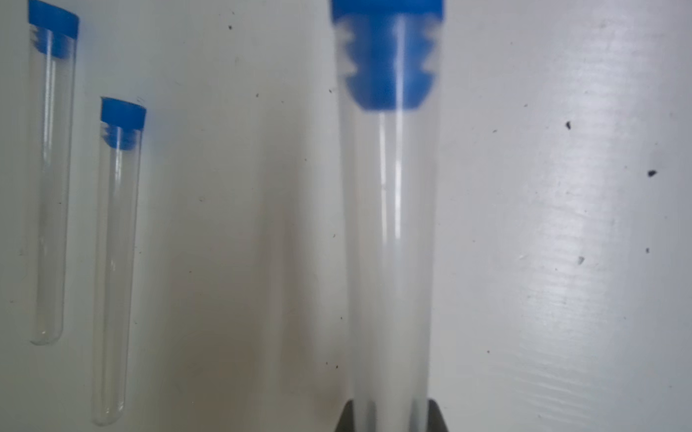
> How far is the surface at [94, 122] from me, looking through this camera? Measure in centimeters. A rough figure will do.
19 centimeters
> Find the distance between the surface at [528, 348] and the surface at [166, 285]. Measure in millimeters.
185 millimeters
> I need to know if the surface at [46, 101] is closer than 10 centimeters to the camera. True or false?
false
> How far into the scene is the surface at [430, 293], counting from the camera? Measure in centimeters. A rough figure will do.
15 centimeters
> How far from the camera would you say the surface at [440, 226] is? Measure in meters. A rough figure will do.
0.15 meters
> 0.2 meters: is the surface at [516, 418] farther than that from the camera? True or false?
false
